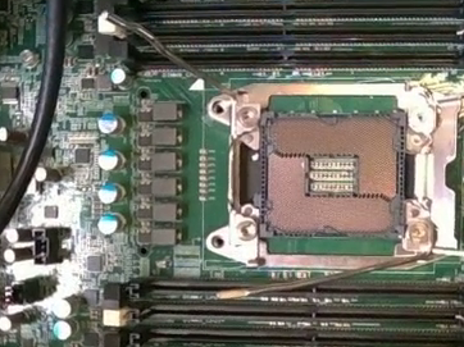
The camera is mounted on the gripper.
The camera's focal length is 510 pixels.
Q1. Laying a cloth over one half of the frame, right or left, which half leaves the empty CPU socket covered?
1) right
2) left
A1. 1

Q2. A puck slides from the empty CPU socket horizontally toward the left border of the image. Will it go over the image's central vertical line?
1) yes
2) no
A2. 1

